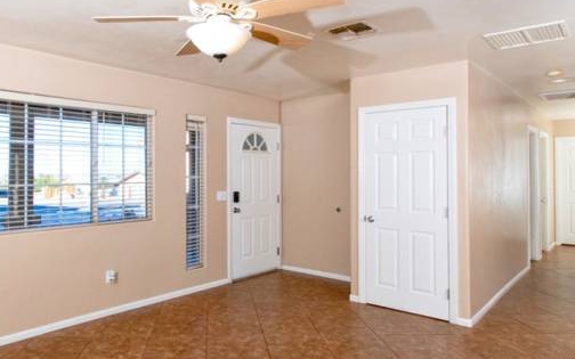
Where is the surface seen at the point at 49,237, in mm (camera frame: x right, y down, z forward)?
(-2107, 517, 3297)

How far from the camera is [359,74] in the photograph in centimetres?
427

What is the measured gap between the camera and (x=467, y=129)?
12.8 feet

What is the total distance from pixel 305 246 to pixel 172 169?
2264 millimetres

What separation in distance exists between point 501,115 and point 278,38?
3460 mm

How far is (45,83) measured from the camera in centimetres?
321

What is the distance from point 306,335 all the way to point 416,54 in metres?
2.58

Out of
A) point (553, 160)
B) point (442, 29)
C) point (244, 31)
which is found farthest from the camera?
point (553, 160)

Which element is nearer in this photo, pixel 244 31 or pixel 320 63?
pixel 244 31

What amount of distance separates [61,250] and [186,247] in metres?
1.45

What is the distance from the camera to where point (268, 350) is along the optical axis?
3222mm

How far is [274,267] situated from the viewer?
5.76 m

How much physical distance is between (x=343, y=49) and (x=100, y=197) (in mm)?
2635

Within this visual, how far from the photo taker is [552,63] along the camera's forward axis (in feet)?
13.2

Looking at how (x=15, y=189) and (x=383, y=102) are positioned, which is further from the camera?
(x=383, y=102)

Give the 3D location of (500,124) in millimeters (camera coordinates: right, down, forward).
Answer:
(2277, -614, 4766)

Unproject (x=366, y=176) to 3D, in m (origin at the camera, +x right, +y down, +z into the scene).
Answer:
(0.80, -0.05, 4.41)

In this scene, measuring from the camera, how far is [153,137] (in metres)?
4.13

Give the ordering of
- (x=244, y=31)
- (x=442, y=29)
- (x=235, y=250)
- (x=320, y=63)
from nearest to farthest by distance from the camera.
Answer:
(x=244, y=31) → (x=442, y=29) → (x=320, y=63) → (x=235, y=250)

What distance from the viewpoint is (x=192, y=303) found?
4218mm

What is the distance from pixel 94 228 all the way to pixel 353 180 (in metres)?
2.73

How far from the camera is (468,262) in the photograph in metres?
3.96

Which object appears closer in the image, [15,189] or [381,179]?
[15,189]
